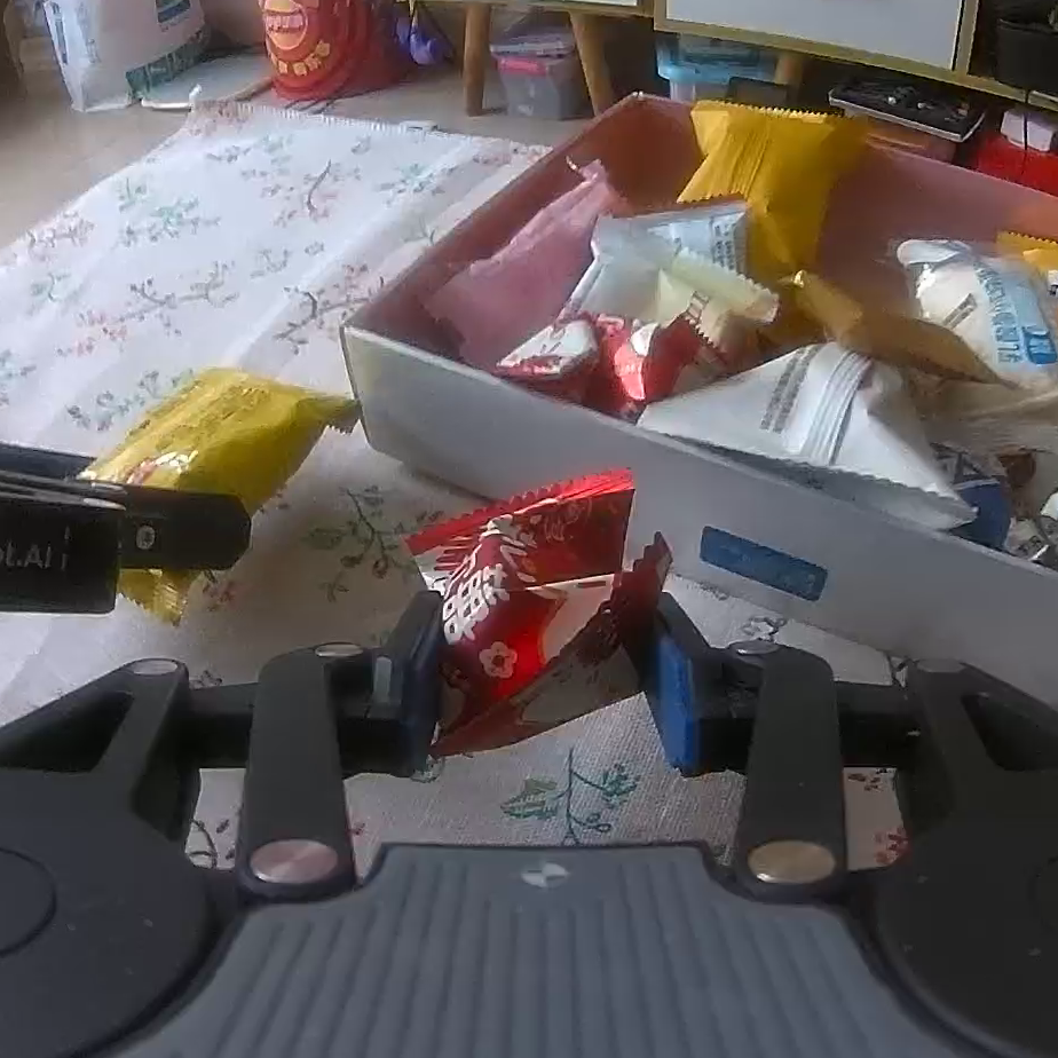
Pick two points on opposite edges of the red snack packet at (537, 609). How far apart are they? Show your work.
True size ~ 3.7 cm
Edge pixels: (502, 503), (574, 717)
Size in the image = sqrt((574 - 502)**2 + (717 - 503)**2) = 226 px
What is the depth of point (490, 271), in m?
0.252
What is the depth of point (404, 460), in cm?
25.1
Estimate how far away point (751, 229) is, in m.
0.268
